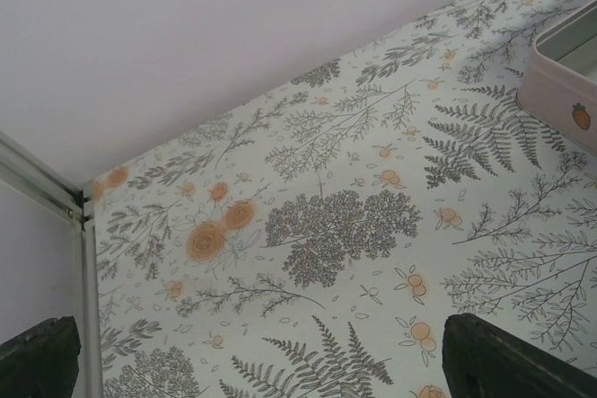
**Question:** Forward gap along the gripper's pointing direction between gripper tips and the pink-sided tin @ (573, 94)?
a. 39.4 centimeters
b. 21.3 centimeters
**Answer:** b.

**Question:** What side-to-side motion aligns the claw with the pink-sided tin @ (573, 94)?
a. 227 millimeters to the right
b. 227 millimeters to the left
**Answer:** a.

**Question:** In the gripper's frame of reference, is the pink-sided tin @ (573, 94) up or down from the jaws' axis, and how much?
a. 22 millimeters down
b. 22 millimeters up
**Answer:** b.

